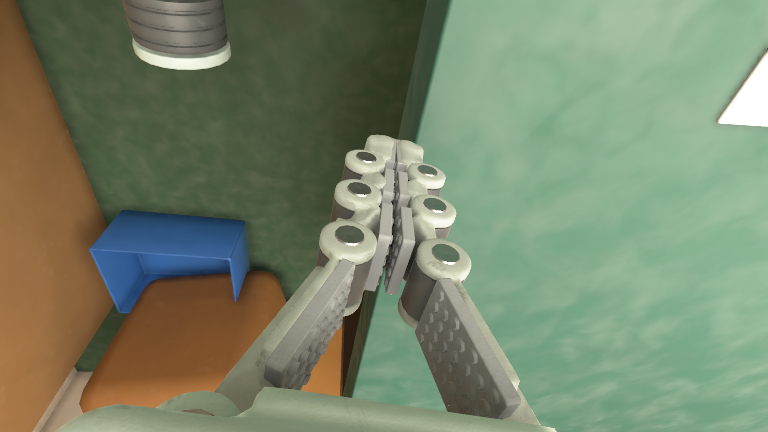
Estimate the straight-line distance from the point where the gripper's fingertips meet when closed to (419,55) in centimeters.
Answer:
8.3

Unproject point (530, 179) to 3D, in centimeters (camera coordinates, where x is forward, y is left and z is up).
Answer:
(20.2, -8.3, 2.1)

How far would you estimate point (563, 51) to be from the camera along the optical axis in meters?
0.159

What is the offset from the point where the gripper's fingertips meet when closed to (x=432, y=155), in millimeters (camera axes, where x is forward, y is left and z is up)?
(40, -23, 16)

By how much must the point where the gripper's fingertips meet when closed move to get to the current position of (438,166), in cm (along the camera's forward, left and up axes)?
(4.4, -2.7, 1.1)

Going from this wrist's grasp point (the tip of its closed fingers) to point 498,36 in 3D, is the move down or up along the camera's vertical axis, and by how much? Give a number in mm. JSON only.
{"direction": "up", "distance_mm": 62}

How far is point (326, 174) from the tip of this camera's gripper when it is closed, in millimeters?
970

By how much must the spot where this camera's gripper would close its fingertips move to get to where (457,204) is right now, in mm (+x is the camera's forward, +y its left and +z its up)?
(62, -41, -9)

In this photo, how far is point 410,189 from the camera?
12.1 cm

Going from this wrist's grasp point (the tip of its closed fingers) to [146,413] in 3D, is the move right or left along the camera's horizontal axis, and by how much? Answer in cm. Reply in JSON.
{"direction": "left", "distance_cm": 2.9}

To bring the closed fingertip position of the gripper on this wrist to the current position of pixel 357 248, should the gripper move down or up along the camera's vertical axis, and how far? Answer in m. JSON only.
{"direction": "down", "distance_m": 0.024}

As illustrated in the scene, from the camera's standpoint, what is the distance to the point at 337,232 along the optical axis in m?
0.091

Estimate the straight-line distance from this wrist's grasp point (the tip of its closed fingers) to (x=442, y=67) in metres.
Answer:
0.058

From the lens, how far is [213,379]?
38.33 inches

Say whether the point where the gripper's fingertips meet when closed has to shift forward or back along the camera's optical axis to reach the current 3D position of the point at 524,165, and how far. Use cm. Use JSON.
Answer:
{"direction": "forward", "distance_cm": 4.7}

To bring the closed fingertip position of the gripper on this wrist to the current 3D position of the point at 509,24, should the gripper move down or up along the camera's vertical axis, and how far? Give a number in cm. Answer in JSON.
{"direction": "up", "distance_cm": 6.5}

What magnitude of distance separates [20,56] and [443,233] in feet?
3.720

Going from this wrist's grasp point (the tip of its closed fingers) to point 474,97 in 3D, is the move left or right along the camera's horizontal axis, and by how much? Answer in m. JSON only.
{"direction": "right", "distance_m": 0.041}

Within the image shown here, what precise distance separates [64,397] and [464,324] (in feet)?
7.426

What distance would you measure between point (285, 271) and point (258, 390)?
135.2cm
